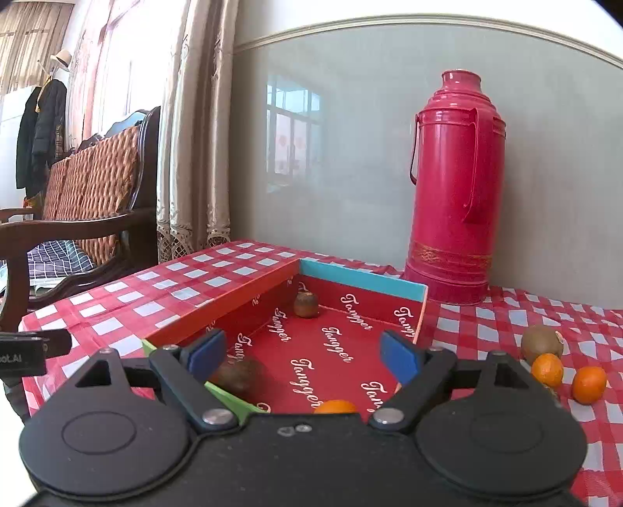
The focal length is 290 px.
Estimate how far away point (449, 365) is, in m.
0.079
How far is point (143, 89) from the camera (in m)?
0.967
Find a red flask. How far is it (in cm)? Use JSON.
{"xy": [456, 187], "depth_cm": 34.5}
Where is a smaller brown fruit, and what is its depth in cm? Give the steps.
Position in the image: (305, 305)
Edge pixels: (306, 291), (306, 318)
Size in the image = 318 - 291 = 27 px
Physical size: about 3.1 cm
Distance from the camera = focal length * physical size / size in the image = 290 * 3.1 / 27 = 33.3 cm
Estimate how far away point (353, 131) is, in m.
0.545
